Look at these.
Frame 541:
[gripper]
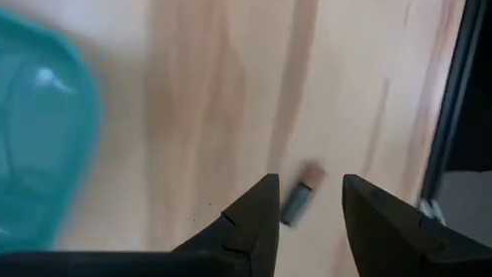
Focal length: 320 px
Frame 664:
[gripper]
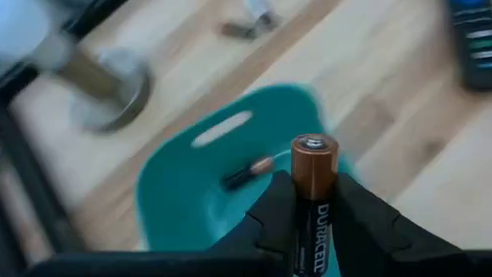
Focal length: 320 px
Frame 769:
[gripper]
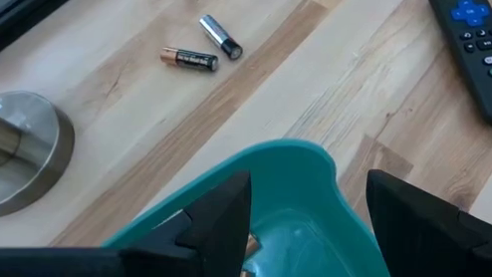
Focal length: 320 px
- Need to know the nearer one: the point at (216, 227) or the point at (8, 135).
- the point at (216, 227)
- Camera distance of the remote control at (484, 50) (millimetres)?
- 220 millimeters
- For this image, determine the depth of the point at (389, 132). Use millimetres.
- 229 millimeters
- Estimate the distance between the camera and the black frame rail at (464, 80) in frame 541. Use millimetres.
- 262 millimeters
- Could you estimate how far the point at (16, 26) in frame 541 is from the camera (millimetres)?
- 184 millimeters
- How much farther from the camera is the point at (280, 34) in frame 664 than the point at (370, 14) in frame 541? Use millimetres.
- 112 millimeters
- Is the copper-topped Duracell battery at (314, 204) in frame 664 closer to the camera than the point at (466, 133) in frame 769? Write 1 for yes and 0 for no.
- 1
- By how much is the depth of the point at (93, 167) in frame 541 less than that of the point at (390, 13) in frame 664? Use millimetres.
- 98 millimeters
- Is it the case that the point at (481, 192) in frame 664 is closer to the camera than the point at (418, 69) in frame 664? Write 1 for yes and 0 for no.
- 1
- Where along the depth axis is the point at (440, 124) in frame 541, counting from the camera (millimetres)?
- 267 millimeters
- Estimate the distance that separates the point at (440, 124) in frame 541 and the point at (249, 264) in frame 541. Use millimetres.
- 267 millimeters
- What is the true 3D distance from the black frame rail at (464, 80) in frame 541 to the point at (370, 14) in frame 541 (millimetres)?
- 111 millimeters
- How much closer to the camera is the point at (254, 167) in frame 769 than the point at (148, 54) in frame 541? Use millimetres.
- 38 millimeters
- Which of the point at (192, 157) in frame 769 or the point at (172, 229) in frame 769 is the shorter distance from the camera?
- the point at (172, 229) in frame 769
